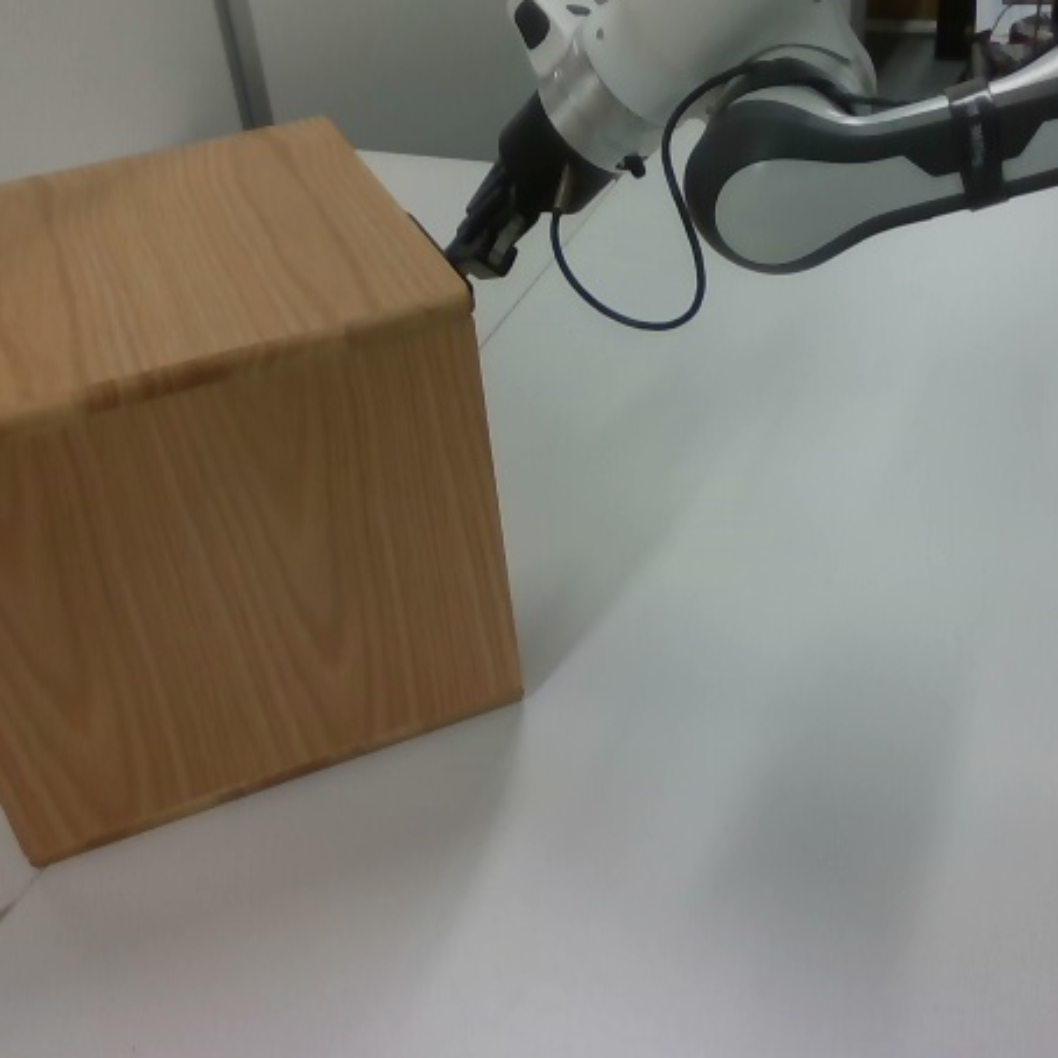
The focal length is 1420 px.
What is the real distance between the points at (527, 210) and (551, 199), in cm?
1.9
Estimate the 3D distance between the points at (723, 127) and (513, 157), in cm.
18.0
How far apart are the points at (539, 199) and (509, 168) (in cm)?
2.8
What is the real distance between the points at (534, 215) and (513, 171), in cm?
3.3
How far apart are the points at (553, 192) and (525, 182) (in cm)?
1.9
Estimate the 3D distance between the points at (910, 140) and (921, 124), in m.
0.010
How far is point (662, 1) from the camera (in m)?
0.810
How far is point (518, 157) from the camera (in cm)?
91.7
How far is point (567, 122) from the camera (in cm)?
87.8
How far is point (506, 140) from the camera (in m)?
0.925
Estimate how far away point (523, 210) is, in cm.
93.7
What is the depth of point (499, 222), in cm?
94.4
